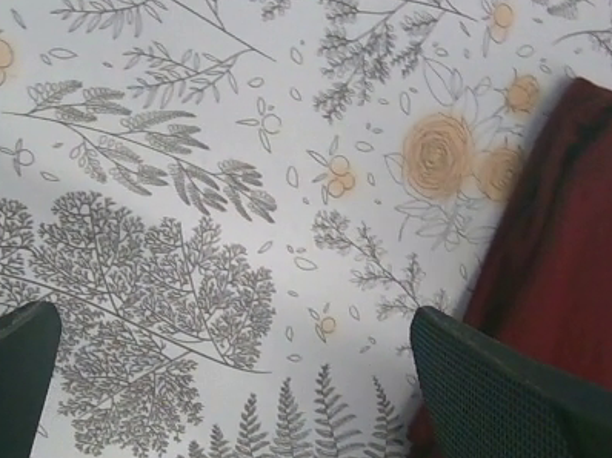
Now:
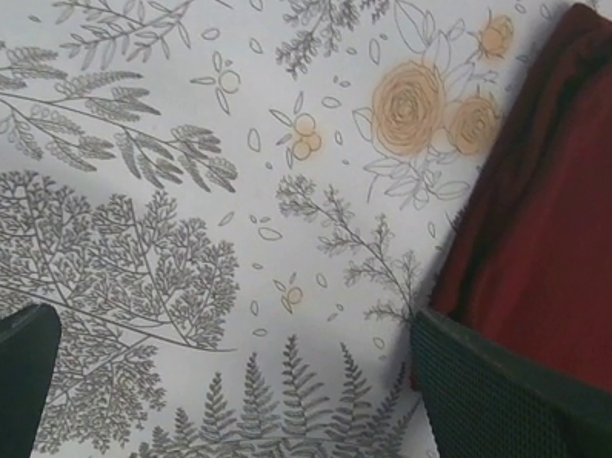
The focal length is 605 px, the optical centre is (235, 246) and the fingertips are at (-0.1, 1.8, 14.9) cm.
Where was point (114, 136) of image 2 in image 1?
[168, 166]
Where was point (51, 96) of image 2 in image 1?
[117, 129]
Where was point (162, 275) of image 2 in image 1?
[204, 295]
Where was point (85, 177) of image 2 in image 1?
[141, 200]
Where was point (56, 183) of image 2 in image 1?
[116, 204]
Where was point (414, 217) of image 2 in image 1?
[445, 258]
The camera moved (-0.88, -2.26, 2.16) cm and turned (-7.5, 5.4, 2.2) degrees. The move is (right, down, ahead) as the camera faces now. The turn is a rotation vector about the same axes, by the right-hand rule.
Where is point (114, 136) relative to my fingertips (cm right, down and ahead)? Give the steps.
Same point in image 1: (168, 166)
Lens distortion: small
With the camera's turn undone = (168, 166) rotated by (7.5, -5.4, -2.2) degrees = (102, 85)
Disparity in y = 85 - 136 = -51 px
Pixels from centre = 85 - 246 = -161 px
Depth = (focal length × move down - pixels from centre × move ahead) / disparity = (605 × (-2.26) - (-161) × 2.16) / (-51) = (-1367.3 - (-347.76)) / (-51) = -1019.54 / (-51) = 20.0 cm
Right of the camera = (x - centre x) × depth / focal length = (114 - 235) × 20.0 / 605 = -4.0 cm
Down from the camera = (y - centre y) × depth / focal length = (136 - 246) × 20.0 / 605 = -3.6 cm
Offset = (right, down, depth) - fingertips = (-4.0, -3.6, 20.0) - (-0.1, 1.8, 14.9) = (-3.9, -5.4, 5.1) cm
Between the fingers? no
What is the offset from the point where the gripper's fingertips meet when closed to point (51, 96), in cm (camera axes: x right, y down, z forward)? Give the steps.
Same point in image 1: (117, 129)
Lens distortion: small
With the camera's turn undone = (117, 129) rotated by (7.5, -5.4, -2.2) degrees = (45, 46)
Disparity in y = 46 - 96 = -50 px
Pixels from centre = 46 - 246 = -200 px
Depth = (focal length × move down - pixels from centre × move ahead) / disparity = (605 × (-2.26) - (-200) × 2.16) / (-50) = (-1367.3 - (-432)) / (-50) = -935.3 / (-50) = 18.7 cm
Right of the camera = (x - centre x) × depth / focal length = (51 - 235) × 18.7 / 605 = -5.7 cm
Down from the camera = (y - centre y) × depth / focal length = (96 - 246) × 18.7 / 605 = -4.6 cm
Offset = (right, down, depth) - fingertips = (-5.7, -4.6, 18.7) - (-0.1, 1.8, 14.9) = (-5.6, -6.4, 3.8) cm
Between the fingers? no
